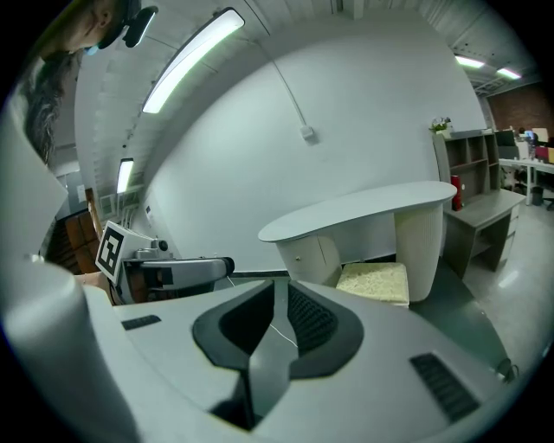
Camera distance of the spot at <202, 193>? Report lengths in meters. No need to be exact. 1.48 m.
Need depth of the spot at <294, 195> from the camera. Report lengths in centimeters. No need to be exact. 114 cm.
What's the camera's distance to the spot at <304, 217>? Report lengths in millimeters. 831 mm.
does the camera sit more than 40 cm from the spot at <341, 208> Yes.
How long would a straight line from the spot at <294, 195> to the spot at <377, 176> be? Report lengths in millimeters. 708 mm.
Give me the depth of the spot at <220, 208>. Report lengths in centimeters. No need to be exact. 145 cm.
